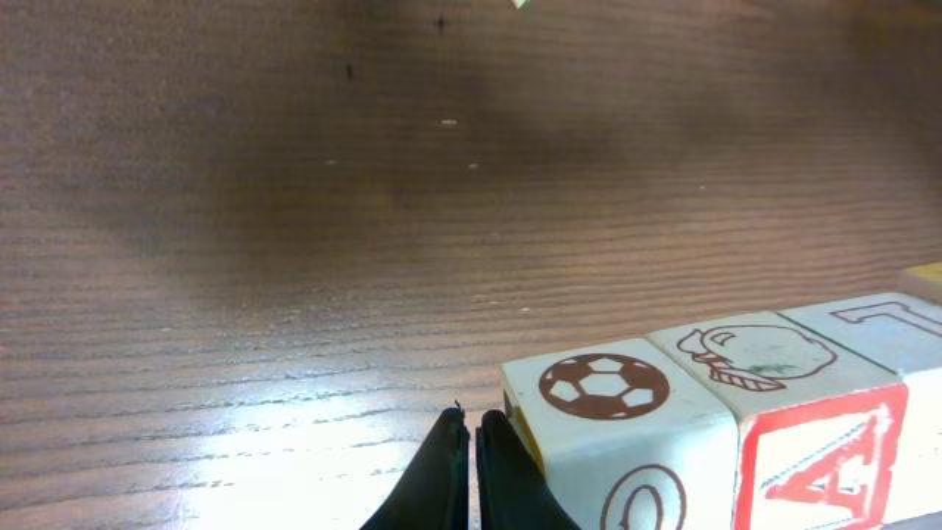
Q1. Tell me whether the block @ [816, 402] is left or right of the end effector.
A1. Hmm, right.

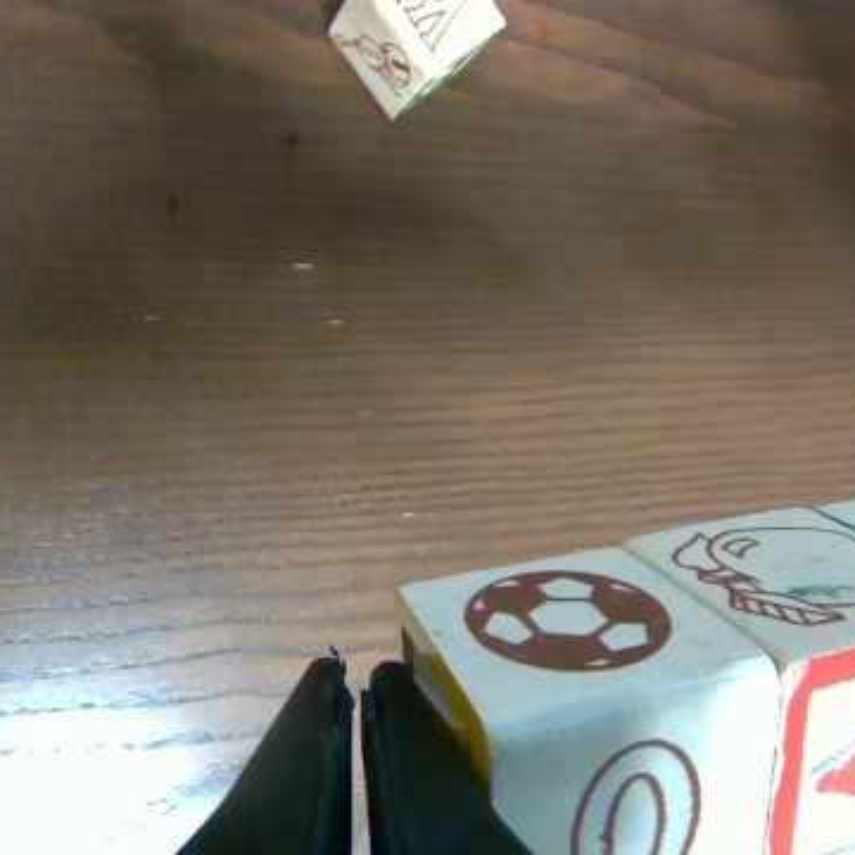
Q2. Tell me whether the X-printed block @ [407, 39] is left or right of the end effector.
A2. Hmm, right.

